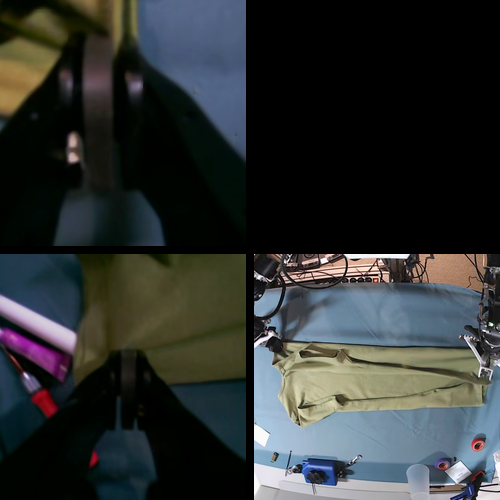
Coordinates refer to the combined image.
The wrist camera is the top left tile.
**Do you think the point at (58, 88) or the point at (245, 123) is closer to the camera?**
point at (58, 88)

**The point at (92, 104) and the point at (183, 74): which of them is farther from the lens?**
point at (183, 74)

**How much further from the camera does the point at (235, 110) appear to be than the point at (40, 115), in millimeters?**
39

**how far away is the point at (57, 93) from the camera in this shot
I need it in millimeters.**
87

